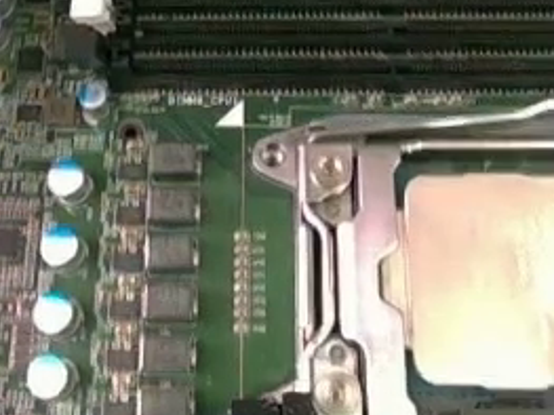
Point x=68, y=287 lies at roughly 18 cm from the camera.
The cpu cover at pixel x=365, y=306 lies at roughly 17 cm from the camera.
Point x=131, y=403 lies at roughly 17 cm from the camera.
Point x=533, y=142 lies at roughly 19 cm from the camera.
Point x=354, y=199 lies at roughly 18 cm from the camera.
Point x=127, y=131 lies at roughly 19 cm from the camera.
